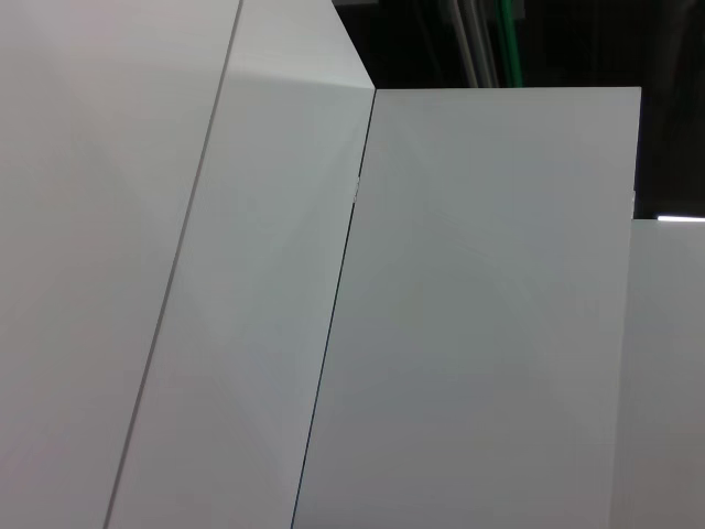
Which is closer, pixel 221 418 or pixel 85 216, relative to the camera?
pixel 85 216

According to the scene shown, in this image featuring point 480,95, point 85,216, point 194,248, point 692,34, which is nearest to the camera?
point 85,216

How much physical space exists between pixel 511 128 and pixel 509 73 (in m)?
3.03

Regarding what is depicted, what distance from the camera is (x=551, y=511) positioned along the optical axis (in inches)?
32.91

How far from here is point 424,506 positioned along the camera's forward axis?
86.9 cm

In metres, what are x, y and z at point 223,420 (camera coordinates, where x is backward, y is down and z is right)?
(-0.723, 0.165, -0.131)

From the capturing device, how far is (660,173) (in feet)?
14.58

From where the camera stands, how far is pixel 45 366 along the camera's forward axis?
1.596ft

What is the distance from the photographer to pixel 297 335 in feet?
2.92

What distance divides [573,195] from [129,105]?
0.66 meters

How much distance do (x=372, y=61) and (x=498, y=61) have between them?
0.72 m

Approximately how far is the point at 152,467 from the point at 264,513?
0.26m

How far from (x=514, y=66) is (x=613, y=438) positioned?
331.2 centimetres

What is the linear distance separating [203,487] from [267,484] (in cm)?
14.8

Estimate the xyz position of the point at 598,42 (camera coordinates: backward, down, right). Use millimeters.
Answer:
(-3719, -1236, 1390)

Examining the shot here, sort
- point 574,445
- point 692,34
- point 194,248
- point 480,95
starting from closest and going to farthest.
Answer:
1. point 194,248
2. point 574,445
3. point 480,95
4. point 692,34

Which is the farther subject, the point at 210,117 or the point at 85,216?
the point at 210,117

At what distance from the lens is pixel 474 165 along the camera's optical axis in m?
1.03

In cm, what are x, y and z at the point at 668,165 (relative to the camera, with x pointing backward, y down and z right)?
(-436.6, -65.5, 207.9)

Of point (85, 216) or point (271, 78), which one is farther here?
point (271, 78)

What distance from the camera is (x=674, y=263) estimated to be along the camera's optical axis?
3.620 feet

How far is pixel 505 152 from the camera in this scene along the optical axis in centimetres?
103.0

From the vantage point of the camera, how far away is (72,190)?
501 mm
